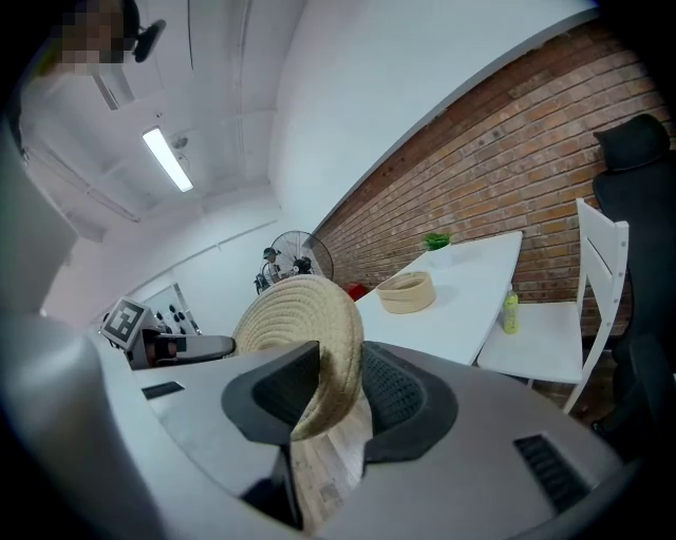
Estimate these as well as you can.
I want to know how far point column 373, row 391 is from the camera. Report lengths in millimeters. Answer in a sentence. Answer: In this image, the depth of point column 373, row 391 is roughly 84mm.
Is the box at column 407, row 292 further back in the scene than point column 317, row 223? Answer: nope
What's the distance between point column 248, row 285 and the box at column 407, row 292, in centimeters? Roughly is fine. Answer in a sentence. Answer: The Euclidean distance from point column 248, row 285 to the box at column 407, row 292 measures 296cm.
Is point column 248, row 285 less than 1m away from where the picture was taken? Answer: nope
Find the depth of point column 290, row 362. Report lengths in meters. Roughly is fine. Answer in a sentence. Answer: Measured from the camera, point column 290, row 362 is 0.08m away.
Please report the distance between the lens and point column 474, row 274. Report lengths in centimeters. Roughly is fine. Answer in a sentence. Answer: Looking through the camera, point column 474, row 274 is about 45cm away.
